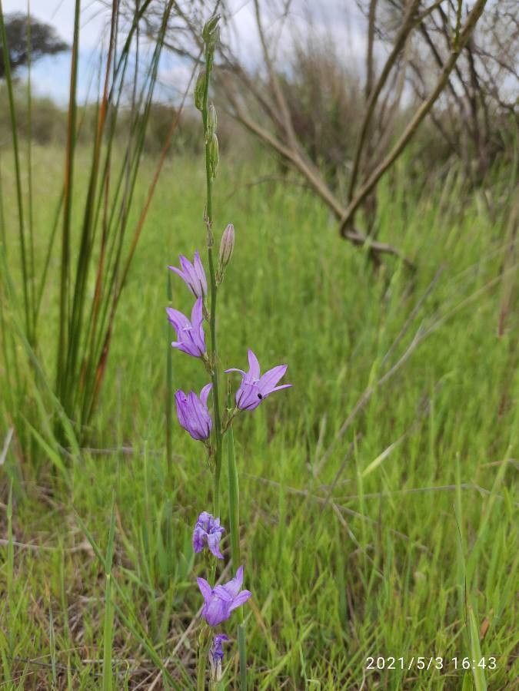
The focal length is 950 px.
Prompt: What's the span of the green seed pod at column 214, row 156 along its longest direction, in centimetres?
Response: 1.9 centimetres.

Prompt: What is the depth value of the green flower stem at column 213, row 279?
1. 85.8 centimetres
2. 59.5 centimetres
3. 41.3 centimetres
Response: 3

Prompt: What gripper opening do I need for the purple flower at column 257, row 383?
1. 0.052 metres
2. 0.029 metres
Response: 2

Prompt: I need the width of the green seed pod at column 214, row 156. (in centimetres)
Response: 0.4 centimetres.

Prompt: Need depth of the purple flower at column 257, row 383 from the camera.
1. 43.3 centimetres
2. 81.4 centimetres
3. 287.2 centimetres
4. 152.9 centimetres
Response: 1

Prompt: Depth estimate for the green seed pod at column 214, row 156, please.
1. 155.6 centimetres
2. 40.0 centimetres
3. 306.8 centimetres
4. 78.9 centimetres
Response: 2

